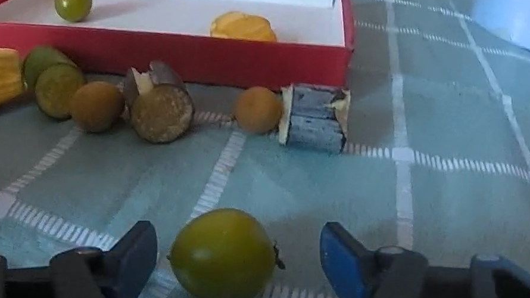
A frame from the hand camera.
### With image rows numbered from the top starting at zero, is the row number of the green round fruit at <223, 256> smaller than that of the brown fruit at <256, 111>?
No.

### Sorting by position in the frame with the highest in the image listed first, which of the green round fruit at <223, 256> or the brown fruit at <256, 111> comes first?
The brown fruit.

